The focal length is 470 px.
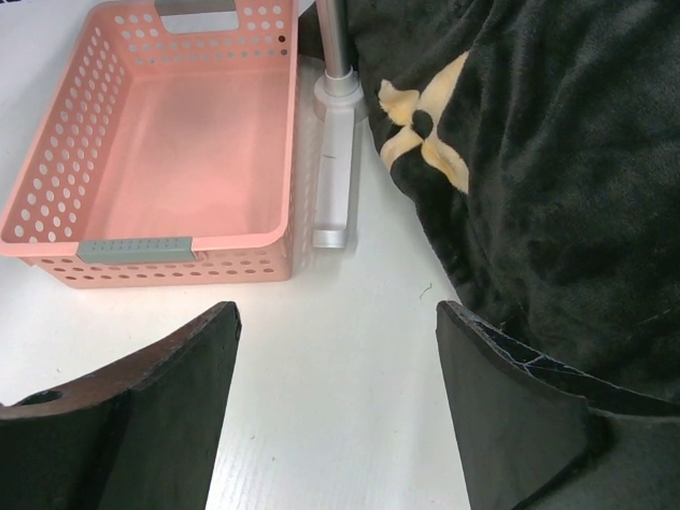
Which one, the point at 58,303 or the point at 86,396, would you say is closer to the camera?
the point at 86,396

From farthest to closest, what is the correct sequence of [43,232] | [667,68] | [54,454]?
[43,232]
[667,68]
[54,454]

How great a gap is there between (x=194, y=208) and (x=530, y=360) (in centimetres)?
38.0

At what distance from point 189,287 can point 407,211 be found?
0.199 m

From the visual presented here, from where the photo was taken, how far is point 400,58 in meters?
0.370

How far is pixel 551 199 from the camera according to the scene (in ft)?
0.856

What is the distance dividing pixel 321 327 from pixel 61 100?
0.297 m

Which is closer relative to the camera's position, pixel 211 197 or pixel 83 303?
pixel 83 303

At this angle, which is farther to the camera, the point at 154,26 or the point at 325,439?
the point at 154,26

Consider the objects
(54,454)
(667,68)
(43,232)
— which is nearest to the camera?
(54,454)

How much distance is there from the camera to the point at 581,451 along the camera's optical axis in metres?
0.060

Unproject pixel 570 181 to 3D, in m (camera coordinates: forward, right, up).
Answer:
(0.253, 0.126, 0.040)

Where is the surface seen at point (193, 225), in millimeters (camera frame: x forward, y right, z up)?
(417, -132, 27)

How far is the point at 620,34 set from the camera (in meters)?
0.241

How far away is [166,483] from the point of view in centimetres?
8.9

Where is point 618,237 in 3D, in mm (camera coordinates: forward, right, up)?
(235, 141, 9)

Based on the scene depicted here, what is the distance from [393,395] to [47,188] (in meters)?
0.319

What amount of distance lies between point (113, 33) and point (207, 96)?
10.9cm

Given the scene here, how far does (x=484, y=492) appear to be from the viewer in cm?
10.1

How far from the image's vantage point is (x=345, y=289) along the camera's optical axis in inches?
14.97

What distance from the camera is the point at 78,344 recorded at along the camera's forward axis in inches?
14.52

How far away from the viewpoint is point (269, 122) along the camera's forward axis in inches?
18.80

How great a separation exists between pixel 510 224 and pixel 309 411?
18.9 cm
